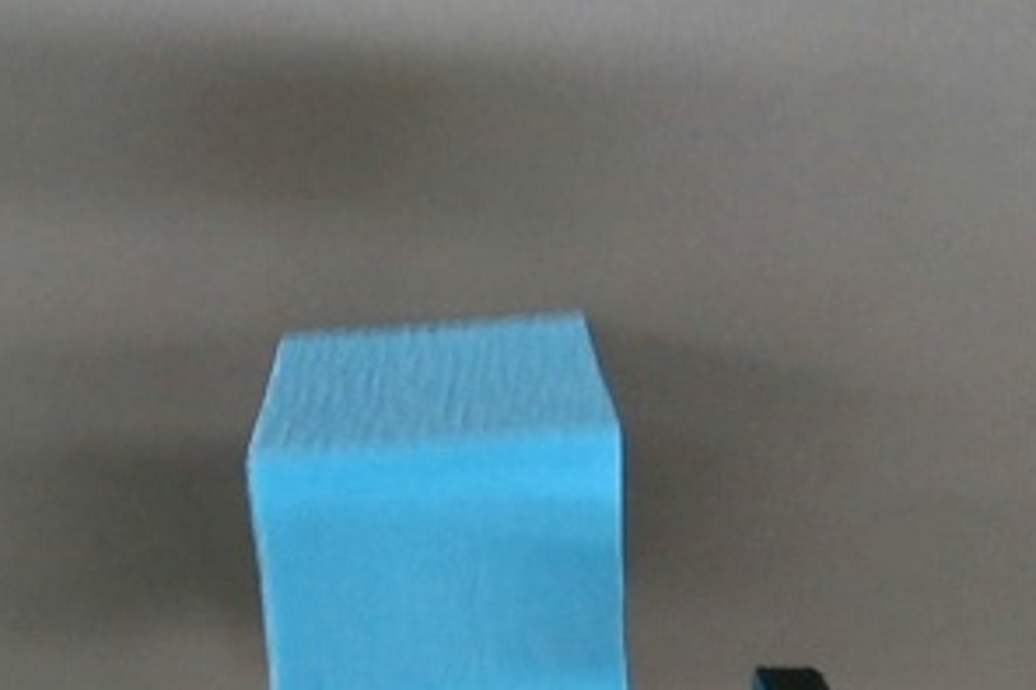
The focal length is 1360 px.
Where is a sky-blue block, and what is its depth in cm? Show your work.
Location: (435, 471)
Edge pixels: (263, 574), (622, 548)
Size in the image = √((622 − 263)² + (574 − 548)²) = 360 px
True size ≈ 5.6 cm
Depth = focal length × true size / size in the image = 1360 × 5.6 / 360 = 21.2 cm
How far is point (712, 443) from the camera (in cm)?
27.1
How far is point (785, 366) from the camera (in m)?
0.268
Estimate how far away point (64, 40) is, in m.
0.251
